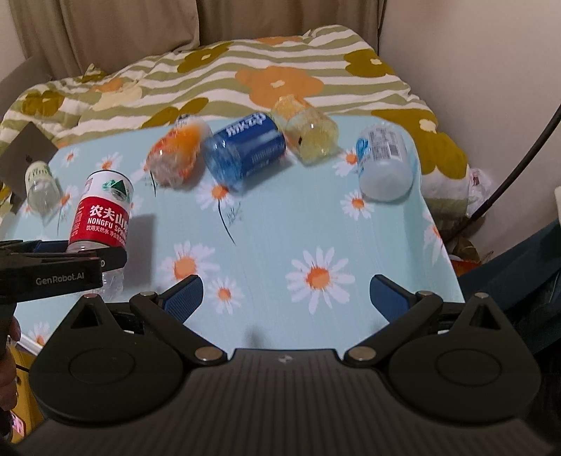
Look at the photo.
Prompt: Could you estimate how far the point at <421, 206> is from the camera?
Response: 22.8 cm.

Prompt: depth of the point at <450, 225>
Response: 52.5 cm.

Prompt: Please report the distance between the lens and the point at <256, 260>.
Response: 25.3 cm.

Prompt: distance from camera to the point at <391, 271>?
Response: 23.9 cm.

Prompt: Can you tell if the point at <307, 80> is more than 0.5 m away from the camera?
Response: Yes.

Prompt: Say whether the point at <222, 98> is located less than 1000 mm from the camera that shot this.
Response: Yes.

